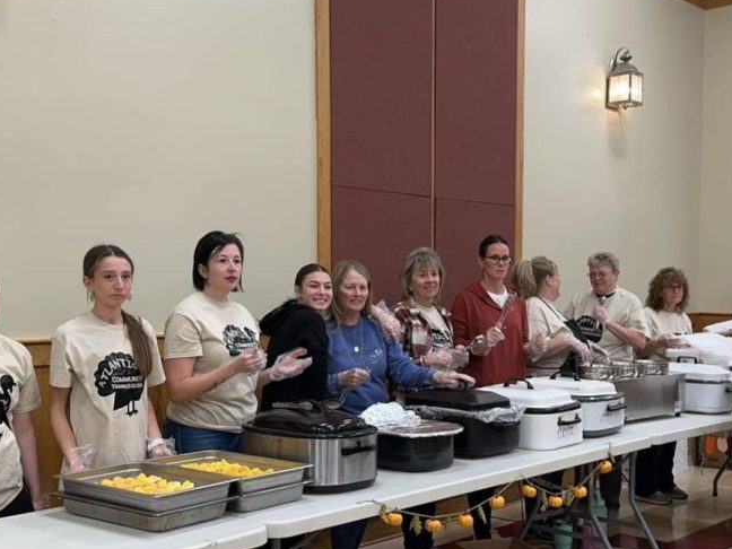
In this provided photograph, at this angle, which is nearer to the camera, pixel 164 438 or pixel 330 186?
pixel 164 438

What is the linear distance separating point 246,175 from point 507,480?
1.85m

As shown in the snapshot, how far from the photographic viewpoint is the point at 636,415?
415 cm

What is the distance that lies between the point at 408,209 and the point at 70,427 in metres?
2.51

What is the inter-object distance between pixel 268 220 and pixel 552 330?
4.98 ft

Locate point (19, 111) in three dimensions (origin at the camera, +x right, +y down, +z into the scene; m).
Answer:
(-1.23, -0.58, 3.40)

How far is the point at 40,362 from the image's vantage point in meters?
3.40

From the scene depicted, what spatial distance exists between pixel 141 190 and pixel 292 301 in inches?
31.3

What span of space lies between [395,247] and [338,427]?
2221 millimetres

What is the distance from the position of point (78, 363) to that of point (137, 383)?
0.19m

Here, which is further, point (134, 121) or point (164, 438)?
point (134, 121)

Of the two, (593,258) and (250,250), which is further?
(593,258)

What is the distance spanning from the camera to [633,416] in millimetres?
4134

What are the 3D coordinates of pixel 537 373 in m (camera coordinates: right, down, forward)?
(0.86, 0.50, 4.63)

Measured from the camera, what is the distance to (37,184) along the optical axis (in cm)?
345

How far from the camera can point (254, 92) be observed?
419 cm

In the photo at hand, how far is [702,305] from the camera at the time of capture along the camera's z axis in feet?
24.3

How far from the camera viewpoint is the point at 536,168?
584 cm

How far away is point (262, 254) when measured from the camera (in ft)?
13.8

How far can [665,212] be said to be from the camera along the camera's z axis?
277 inches

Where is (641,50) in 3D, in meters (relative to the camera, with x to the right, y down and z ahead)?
(1.97, -1.61, 6.69)

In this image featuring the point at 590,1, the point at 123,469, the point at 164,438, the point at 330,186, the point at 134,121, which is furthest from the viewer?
the point at 590,1

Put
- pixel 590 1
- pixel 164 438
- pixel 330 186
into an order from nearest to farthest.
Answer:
pixel 164 438
pixel 330 186
pixel 590 1
